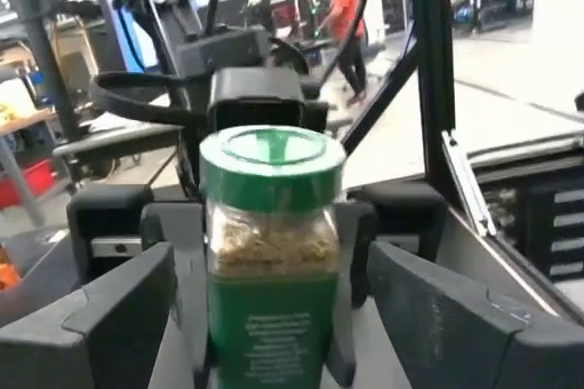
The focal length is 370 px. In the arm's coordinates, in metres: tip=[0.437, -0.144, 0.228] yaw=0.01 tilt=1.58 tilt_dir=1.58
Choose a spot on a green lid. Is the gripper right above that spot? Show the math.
Green lid: at (272, 165)
Going straight down, the gripper lands at: (273, 256)
Gap right in the image ~ 0.004 m
Gap up in the image ~ -0.002 m
Image right, in the arm's axes = (cos(yaw), sin(yaw)) = (cos(0.01), sin(0.01)) = (1.000, 0.010)
Image up, in the arm's axes = (-sin(yaw), cos(yaw)) = (-0.010, 1.000)
Move = gap right * image right + gap up * image up = 0.004 * (1.000, 0.010) + (-0.002) * (-0.010, 1.000) = (0.004, -0.002) m
Goal = tip + move = (0.437, -0.144) + (0.004, -0.002) = (0.441, -0.146) m
Length of the move = sqrt(0.004**2 + (-0.002)**2) = 0.004 m
Lined up (within 0.02 m)? 0.004 < 0.02, so yes
